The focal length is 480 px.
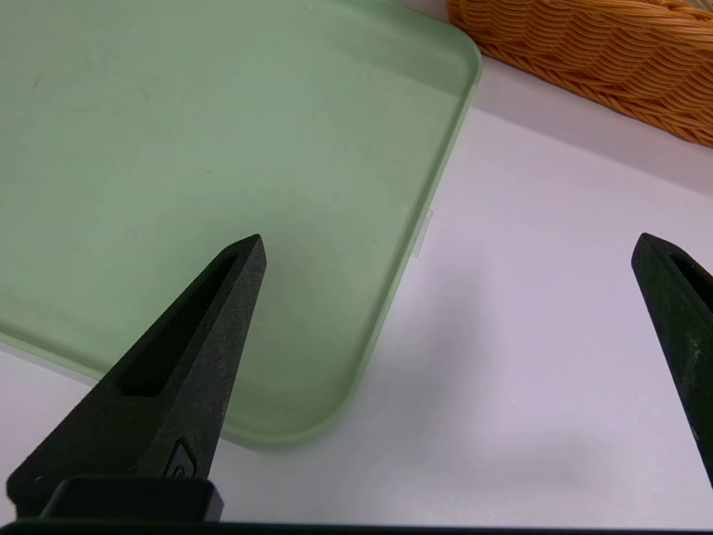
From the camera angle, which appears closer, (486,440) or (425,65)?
(486,440)

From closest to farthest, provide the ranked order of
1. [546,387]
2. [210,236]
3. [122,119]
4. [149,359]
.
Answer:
[149,359] < [546,387] < [210,236] < [122,119]

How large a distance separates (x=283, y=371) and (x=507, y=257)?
128 millimetres

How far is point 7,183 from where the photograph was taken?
25.1 cm

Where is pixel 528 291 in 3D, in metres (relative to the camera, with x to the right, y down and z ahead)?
(0.089, 0.013, 0.242)

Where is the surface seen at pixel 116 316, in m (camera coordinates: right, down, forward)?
(-0.106, 0.022, 0.225)

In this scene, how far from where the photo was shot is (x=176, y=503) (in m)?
0.057

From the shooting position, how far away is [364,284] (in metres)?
0.238

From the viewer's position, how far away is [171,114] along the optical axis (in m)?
0.275

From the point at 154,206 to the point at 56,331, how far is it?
7.1 cm

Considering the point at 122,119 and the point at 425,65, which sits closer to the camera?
the point at 122,119

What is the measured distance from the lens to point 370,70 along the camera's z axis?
0.976 feet

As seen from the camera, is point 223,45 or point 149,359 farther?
point 223,45

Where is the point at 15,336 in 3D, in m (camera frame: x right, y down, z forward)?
(-0.145, 0.030, 0.220)

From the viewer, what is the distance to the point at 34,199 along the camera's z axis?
0.248m

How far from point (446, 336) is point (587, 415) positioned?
76 millimetres

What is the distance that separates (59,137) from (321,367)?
0.597ft

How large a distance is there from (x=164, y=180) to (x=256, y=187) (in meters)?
0.046

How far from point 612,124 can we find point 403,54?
5.57 inches

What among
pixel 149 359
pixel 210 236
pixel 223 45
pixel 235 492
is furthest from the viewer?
pixel 223 45

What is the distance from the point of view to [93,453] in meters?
0.064

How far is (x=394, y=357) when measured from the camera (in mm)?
225

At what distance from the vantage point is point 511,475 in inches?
8.03
